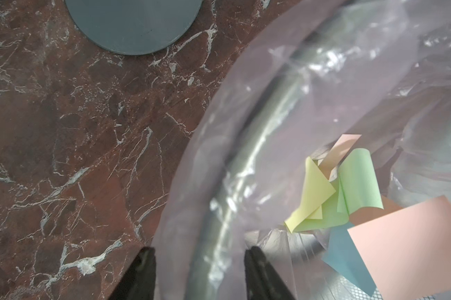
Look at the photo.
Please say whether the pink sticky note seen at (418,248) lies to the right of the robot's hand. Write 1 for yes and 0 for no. 1
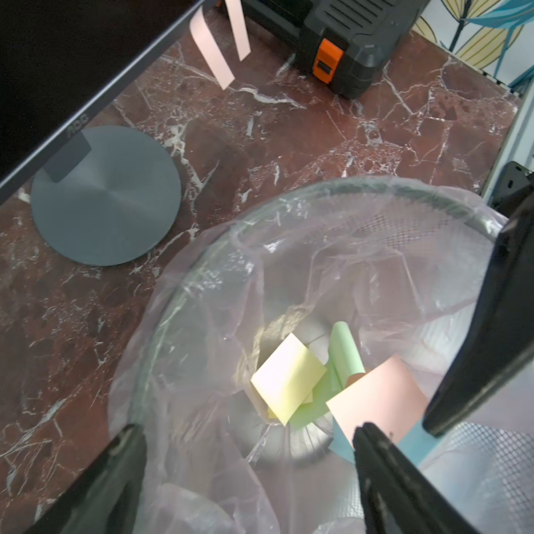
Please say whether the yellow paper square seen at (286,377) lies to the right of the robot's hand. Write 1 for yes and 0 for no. 1
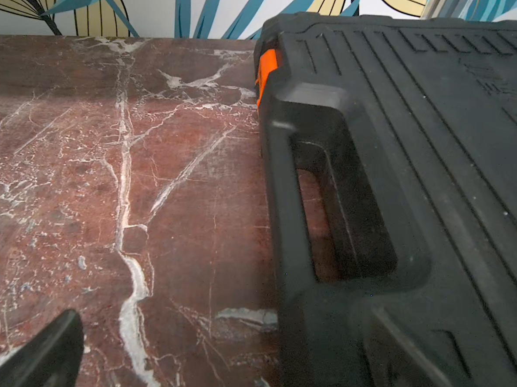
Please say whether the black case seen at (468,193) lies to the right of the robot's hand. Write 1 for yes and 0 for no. 1
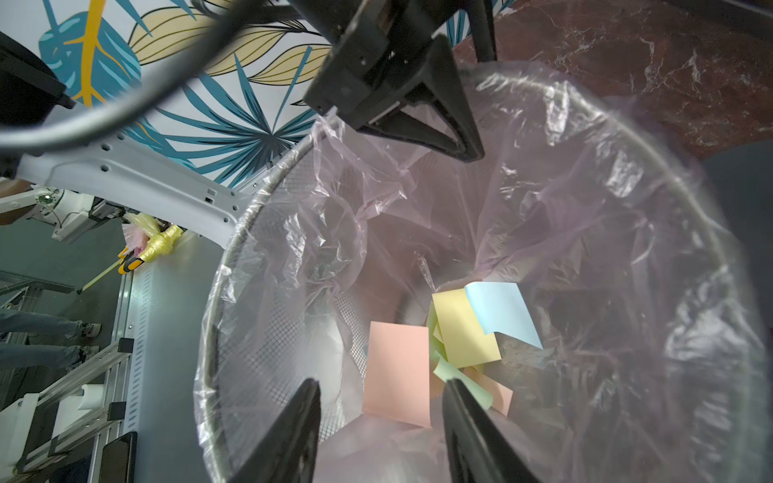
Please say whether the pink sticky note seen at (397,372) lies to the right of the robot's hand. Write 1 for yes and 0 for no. 1
